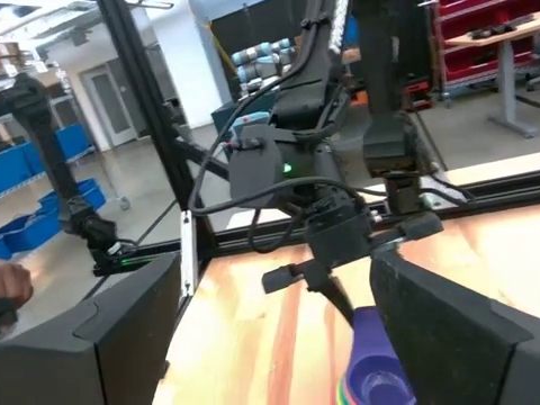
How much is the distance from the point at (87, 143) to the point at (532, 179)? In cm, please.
Just about 361 centimetres.
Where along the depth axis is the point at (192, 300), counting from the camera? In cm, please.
59 centimetres, roughly.
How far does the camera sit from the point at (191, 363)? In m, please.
I'd estimate 0.46 metres.
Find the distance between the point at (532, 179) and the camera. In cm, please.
That's 59 centimetres.
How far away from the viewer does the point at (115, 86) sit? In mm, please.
4529 millimetres.
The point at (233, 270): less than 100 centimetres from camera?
Yes
